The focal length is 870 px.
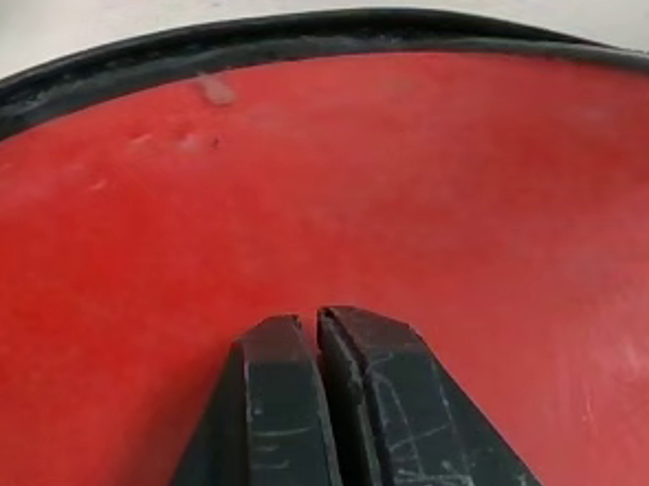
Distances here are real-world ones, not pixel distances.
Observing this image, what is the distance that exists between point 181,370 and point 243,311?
12 millimetres

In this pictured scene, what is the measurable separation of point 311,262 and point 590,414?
0.040 metres

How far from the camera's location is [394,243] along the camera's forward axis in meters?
0.123

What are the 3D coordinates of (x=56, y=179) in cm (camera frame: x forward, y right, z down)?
(12.8, -4.0, -1.0)

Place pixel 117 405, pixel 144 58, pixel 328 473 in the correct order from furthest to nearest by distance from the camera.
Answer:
pixel 144 58 > pixel 117 405 > pixel 328 473

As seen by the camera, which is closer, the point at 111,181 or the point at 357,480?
the point at 357,480

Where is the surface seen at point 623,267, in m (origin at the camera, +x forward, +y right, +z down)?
(0.123, 0.040, 0.003)

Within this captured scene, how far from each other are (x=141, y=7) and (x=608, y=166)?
0.102 meters

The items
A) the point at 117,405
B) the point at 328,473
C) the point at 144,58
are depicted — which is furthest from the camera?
the point at 144,58

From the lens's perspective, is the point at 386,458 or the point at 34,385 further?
the point at 34,385

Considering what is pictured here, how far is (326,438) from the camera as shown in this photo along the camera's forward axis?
72mm

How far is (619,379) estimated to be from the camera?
11.2 centimetres

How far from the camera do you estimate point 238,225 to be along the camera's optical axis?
0.123m

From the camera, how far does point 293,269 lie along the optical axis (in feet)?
0.390

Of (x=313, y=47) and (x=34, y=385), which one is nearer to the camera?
(x=34, y=385)

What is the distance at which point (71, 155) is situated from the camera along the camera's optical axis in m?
0.131

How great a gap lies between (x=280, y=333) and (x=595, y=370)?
43 millimetres

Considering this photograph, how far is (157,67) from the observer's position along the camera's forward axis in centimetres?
14.6

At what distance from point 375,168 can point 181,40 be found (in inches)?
1.71

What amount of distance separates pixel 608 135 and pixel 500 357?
4.4cm

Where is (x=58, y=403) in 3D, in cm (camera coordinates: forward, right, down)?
(10.4, -3.3, 2.0)

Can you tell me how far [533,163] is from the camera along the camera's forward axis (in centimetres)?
13.3

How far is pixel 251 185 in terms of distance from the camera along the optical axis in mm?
128
